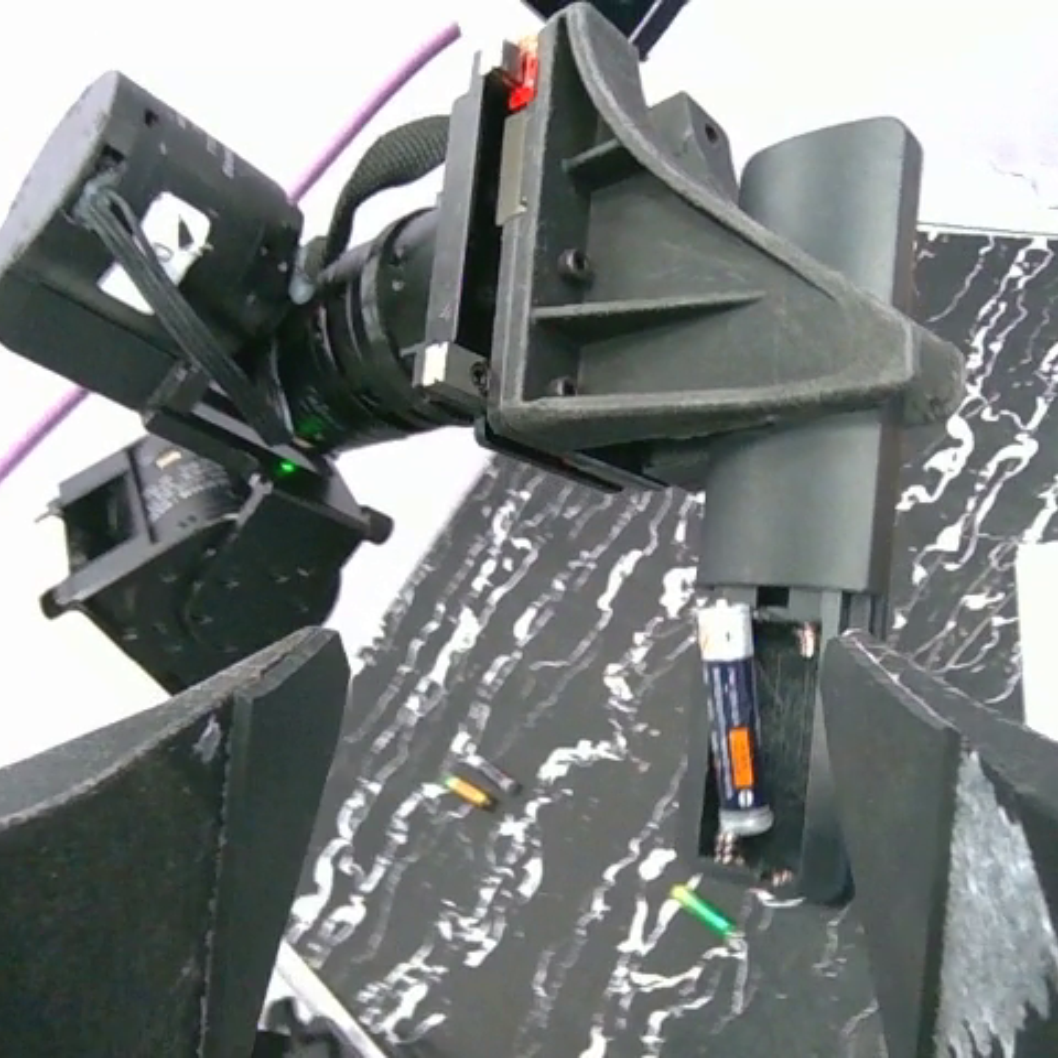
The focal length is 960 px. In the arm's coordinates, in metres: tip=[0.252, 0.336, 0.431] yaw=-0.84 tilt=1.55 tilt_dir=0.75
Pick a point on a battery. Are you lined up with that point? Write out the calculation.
Battery: pixel (726, 627)
Spot straight below the gripper: (704, 764)
Offset right in the picture ≈ 0.012 m
Offset up in the picture ≈ 0.020 m
Picture right, in the arm's axes = (cos(yaw), sin(yaw)) = (cos(-0.84), sin(-0.84)) = (0.667, -0.745)
Picture up, in the arm's axes = (-sin(yaw), cos(yaw)) = (0.745, 0.667)
Move = offset right × picture right + offset up × picture up = 0.012 × (0.667, -0.745) + 0.020 × (0.745, 0.667) = (0.023, 0.004) m
Goal = tip + move = (0.252, 0.336) + (0.023, 0.004) = (0.275, 0.340) m
Distance to move = √(0.023² + 0.004²) = 0.023 m
Lined up (within 0.02 m)? 0.023 ≥ 0.02, so no
